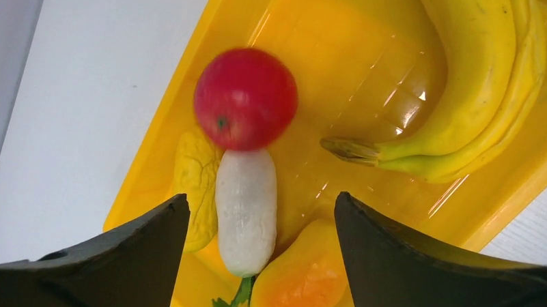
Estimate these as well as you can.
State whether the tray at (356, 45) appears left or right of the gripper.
right
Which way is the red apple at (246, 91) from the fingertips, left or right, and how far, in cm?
left 1.1 cm
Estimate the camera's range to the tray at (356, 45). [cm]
24.0 cm
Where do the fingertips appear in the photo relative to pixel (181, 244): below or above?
above
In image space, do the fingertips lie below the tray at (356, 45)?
yes
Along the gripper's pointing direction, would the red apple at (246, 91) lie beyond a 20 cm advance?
no
